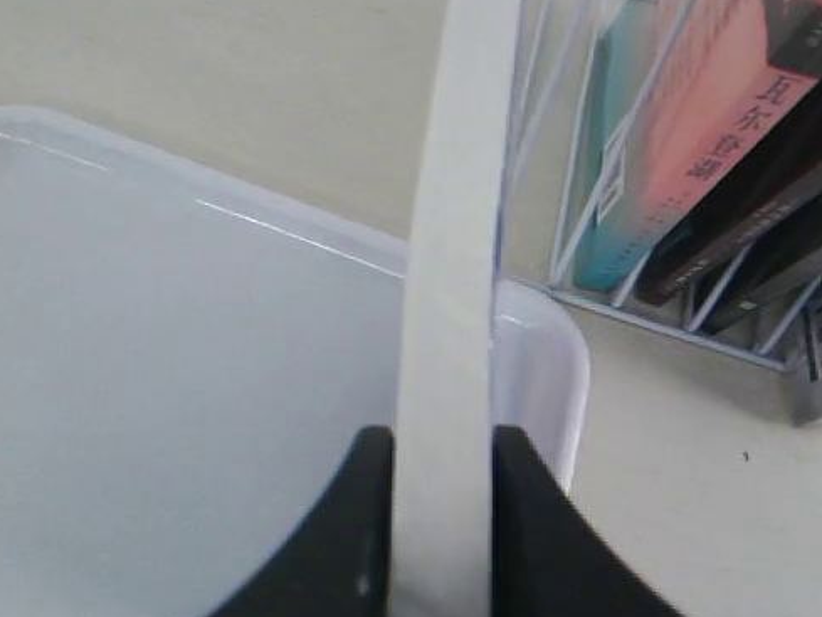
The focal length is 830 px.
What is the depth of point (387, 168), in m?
0.364
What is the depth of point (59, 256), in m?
0.313
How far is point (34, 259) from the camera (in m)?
0.311
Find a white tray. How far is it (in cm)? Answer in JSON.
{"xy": [113, 406], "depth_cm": 29.4}
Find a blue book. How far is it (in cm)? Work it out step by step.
Location: (456, 236)
Opposite edges: (404, 299), (493, 304)
Apparent size = √((493 − 404)² + (304 − 299)²) = 89 px
True size ≈ 1.1 cm
Depth = focal length × true size ÷ apparent size = 830 × 1.1 ÷ 89 = 10.3 cm
